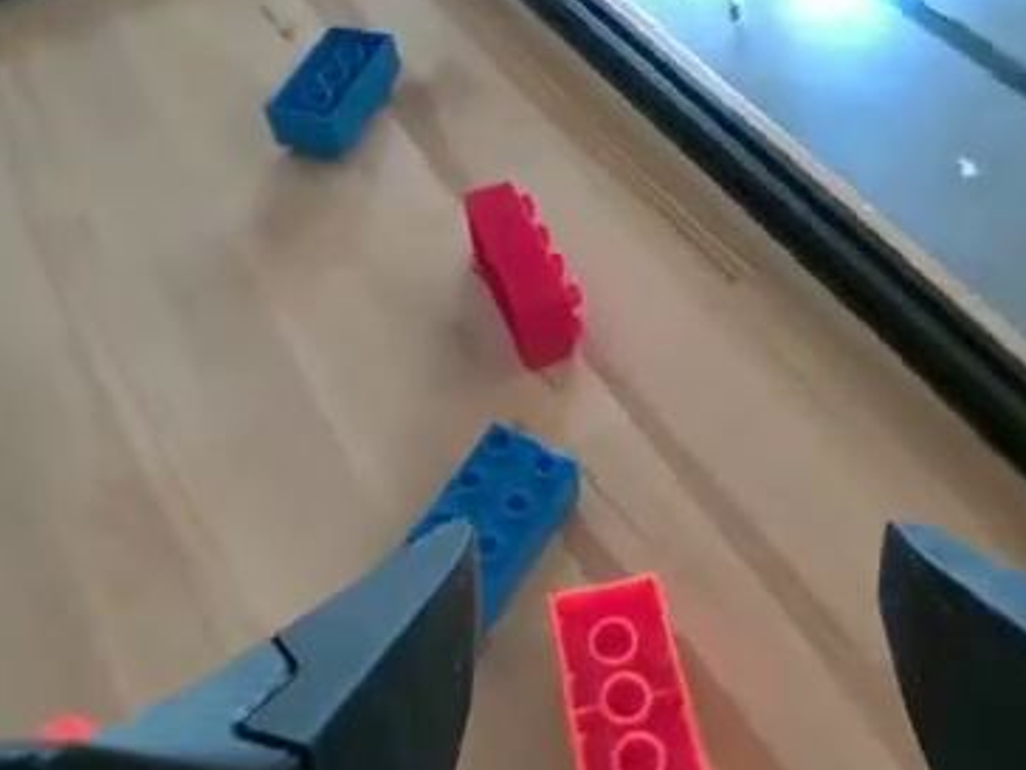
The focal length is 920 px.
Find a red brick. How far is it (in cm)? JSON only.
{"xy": [522, 275], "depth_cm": 32.2}
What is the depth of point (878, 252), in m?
0.346
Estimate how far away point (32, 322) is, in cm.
35.1
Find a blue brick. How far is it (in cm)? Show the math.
Position in the image: (497, 511)
Edge pixels: (448, 483), (545, 552)
Apparent size = √((545 − 448)² + (552 − 483)²) = 119 px
Physical size ≈ 3.6 cm
Distance = focal length × physical size ÷ apparent size = 920 × 3.6 ÷ 119 = 27.8 cm
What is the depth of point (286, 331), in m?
0.349
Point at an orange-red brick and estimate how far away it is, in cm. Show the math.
Position in the image: (629, 706)
Edge pixels: (568, 722), (690, 697)
Apparent size = √((690 − 568)² + (722 − 697)²) = 125 px
Physical size ≈ 3.3 cm
Distance = focal length × physical size ÷ apparent size = 920 × 3.3 ÷ 125 = 24.3 cm
